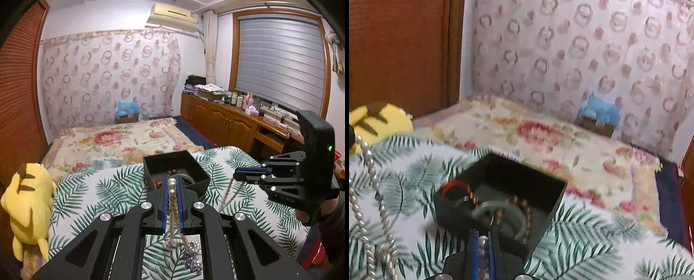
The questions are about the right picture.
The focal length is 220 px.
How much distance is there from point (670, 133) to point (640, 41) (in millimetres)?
867

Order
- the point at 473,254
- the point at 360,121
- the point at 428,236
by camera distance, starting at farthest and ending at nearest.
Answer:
1. the point at 360,121
2. the point at 428,236
3. the point at 473,254

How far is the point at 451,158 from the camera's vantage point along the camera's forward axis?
0.400 metres

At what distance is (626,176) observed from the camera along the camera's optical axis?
102.3cm

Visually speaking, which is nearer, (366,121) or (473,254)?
(473,254)

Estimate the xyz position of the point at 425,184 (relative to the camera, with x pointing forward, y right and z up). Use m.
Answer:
(0.328, -0.154, -0.069)

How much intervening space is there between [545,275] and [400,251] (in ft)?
0.581

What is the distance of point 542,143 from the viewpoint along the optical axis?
1154mm

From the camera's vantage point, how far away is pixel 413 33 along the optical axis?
0.985 metres

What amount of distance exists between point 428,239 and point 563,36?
6.750 ft

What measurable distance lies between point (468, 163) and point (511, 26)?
2.000 metres

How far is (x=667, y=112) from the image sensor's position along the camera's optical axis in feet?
5.701

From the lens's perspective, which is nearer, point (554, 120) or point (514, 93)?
point (554, 120)

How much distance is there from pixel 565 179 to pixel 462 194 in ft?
2.173

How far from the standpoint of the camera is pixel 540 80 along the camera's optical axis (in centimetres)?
212.9

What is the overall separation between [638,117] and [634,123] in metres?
0.064

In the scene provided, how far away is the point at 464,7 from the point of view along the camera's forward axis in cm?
196.8

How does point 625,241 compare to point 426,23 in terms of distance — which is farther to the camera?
point 426,23

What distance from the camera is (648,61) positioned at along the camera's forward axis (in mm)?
1684

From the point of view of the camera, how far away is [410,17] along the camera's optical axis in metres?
0.922

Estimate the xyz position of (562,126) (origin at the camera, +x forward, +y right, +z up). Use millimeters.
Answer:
(1389, 260, 88)

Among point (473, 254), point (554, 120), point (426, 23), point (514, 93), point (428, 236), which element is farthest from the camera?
point (514, 93)

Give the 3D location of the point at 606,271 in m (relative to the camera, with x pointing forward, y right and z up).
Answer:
(0.235, 0.119, -0.161)
